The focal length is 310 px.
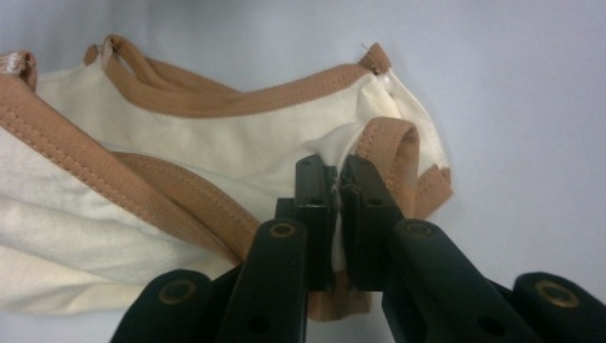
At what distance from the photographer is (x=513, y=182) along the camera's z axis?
0.12 m

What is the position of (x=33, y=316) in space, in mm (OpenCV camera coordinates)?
(-148, 79, 169)

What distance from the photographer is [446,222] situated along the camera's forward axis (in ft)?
0.40

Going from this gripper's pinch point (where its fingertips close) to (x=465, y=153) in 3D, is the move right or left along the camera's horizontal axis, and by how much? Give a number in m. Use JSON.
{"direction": "right", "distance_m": 0.054}

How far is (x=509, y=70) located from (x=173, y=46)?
159 millimetres

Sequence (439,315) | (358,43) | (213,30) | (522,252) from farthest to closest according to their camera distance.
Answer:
1. (213,30)
2. (358,43)
3. (522,252)
4. (439,315)

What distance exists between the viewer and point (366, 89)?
132mm

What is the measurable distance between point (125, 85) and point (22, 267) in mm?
109

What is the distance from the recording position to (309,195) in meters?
0.08

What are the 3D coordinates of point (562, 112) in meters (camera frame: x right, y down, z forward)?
(0.097, -0.022, 0.115)

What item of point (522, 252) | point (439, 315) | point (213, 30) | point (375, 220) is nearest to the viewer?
point (439, 315)

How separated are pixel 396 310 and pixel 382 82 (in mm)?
94

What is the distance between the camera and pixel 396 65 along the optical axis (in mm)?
132

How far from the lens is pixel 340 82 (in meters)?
0.14

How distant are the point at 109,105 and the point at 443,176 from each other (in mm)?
174

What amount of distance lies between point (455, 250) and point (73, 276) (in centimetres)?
17.6

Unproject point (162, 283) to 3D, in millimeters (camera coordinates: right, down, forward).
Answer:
(-27, 21, 59)

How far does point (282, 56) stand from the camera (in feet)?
0.48

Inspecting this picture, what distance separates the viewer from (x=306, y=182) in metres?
0.09

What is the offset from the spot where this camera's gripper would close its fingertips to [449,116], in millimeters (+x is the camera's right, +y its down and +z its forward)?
(50, -30, 11)

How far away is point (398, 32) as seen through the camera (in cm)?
13.5

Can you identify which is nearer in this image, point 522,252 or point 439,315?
point 439,315

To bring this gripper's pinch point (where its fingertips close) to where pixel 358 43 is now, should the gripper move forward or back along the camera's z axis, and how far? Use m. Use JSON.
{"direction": "forward", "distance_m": 0.025}

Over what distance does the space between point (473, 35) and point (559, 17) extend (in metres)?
0.03

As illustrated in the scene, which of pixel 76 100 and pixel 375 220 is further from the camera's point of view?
pixel 76 100

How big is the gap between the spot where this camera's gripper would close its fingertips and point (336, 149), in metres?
0.02

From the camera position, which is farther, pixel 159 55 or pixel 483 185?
pixel 159 55
